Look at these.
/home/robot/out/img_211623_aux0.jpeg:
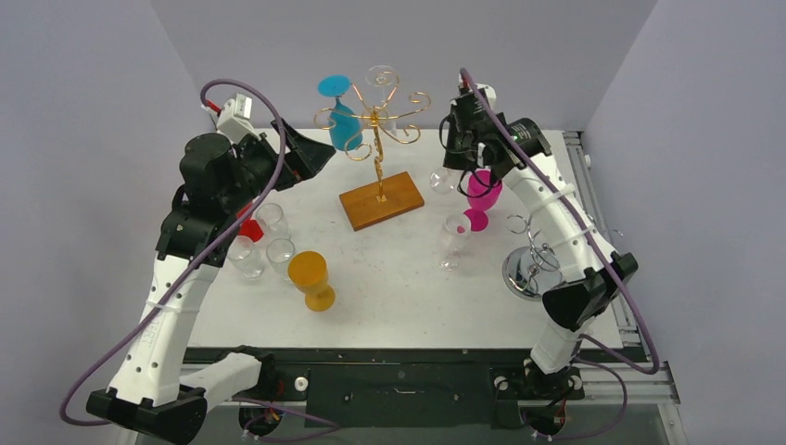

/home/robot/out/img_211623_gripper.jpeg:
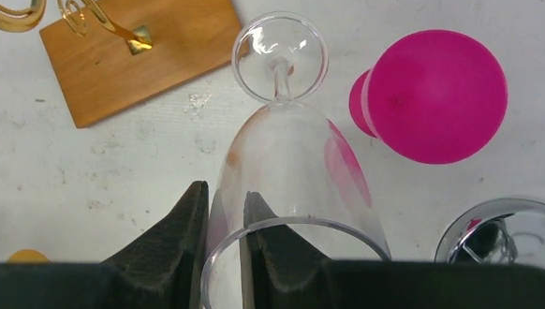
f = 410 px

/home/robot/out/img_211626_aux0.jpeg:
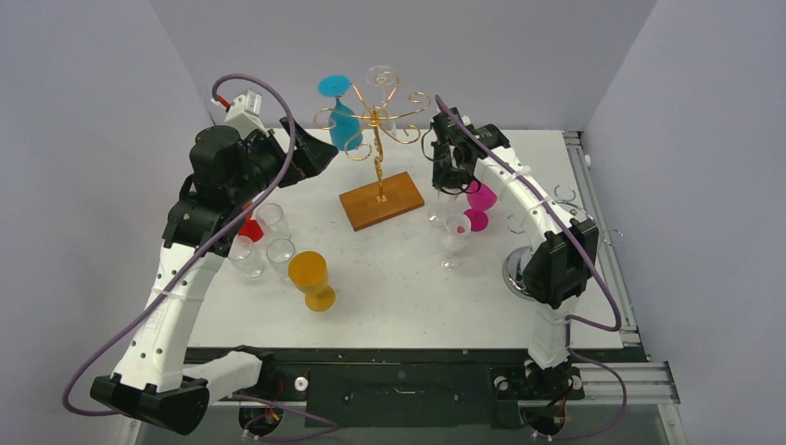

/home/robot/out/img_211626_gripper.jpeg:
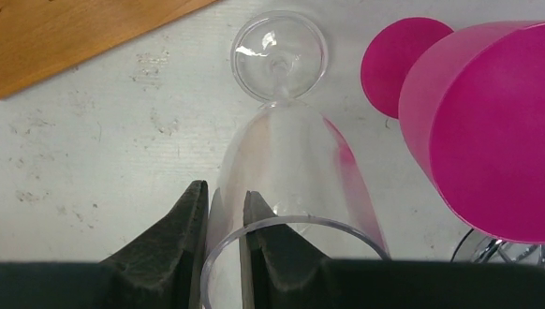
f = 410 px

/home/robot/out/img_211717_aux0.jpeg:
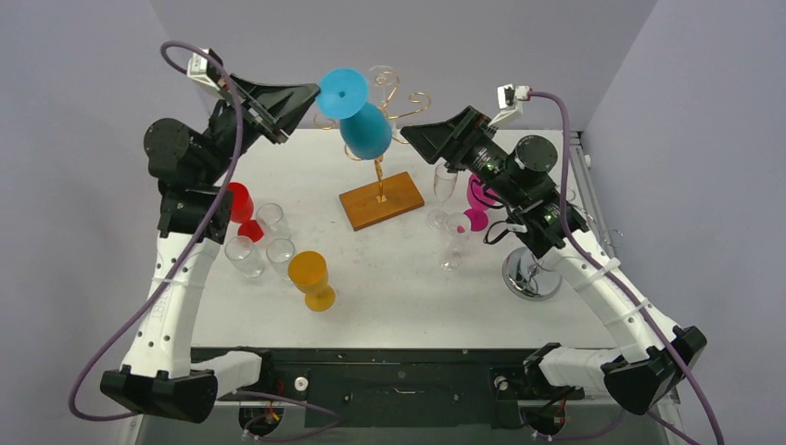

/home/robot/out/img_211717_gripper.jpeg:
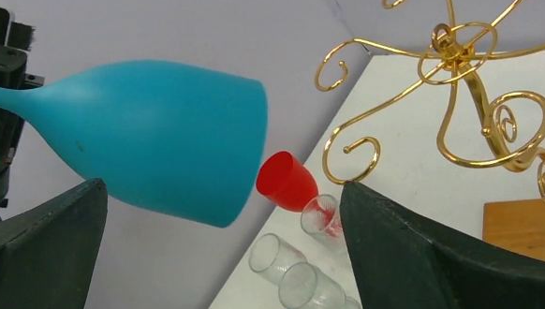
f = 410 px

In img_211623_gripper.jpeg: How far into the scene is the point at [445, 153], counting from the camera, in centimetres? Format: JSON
{"value_cm": 27.0}
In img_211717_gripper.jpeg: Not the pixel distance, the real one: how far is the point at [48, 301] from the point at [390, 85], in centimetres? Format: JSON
{"value_cm": 83.6}
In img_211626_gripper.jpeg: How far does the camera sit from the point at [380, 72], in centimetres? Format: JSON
{"value_cm": 30.7}
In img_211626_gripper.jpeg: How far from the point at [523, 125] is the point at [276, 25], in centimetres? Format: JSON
{"value_cm": 18.1}
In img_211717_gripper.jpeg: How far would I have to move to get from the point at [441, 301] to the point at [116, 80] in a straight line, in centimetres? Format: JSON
{"value_cm": 16.0}
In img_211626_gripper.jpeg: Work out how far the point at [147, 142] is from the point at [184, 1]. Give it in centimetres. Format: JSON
{"value_cm": 12.0}
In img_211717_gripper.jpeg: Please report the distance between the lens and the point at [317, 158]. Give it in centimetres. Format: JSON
{"value_cm": 89.1}
